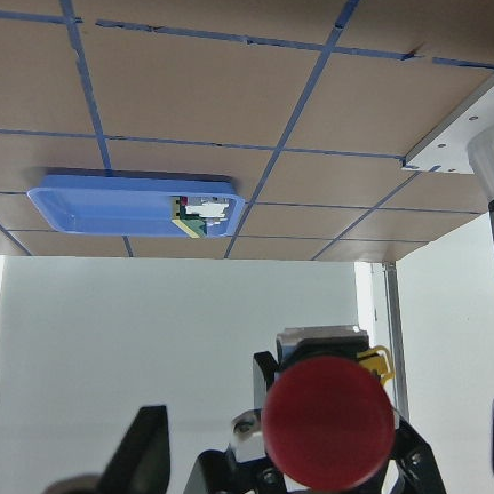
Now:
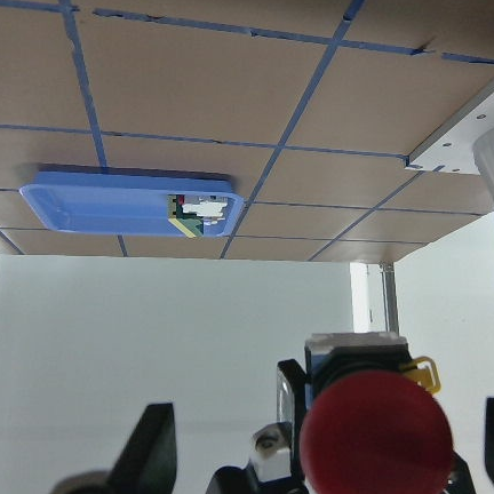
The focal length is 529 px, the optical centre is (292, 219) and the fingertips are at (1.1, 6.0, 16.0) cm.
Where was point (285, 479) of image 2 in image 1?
[260, 460]
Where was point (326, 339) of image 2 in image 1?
[297, 332]
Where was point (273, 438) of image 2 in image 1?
[250, 423]
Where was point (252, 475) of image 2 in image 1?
[230, 457]
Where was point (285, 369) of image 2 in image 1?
[259, 360]
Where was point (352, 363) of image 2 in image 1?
[314, 352]
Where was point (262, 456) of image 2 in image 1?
[239, 439]
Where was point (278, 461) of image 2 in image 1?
[253, 443]
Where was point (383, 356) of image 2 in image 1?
[345, 346]
